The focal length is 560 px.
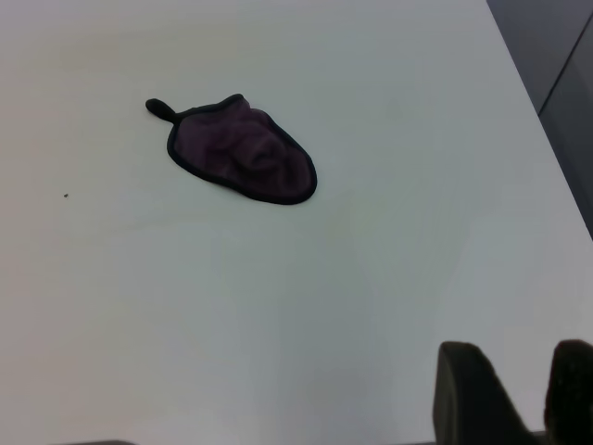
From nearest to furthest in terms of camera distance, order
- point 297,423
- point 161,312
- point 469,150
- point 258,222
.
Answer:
point 297,423 < point 161,312 < point 258,222 < point 469,150

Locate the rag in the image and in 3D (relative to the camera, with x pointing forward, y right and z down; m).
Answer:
[241, 152], at (0.589, -0.052, -0.078)

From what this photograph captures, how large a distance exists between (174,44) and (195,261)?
31.7cm

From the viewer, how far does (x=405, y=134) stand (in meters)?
0.640

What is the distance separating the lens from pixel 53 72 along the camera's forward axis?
0.676 m

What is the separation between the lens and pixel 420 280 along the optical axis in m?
0.538

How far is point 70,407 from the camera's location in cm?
46.4

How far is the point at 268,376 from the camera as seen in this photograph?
0.482m

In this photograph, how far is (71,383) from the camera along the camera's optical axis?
474mm

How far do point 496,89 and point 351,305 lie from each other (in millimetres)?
346

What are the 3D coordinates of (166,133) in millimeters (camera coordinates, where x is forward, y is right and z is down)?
(629, -139, -104)

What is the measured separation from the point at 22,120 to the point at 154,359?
32.9 cm

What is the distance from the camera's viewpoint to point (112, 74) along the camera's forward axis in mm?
678

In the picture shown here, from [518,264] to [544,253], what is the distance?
3.1 cm

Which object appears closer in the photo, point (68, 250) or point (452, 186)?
point (68, 250)

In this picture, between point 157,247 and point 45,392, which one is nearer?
point 45,392

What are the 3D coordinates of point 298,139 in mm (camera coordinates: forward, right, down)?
(631, 8, -99)

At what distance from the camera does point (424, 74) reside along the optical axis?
69.5cm
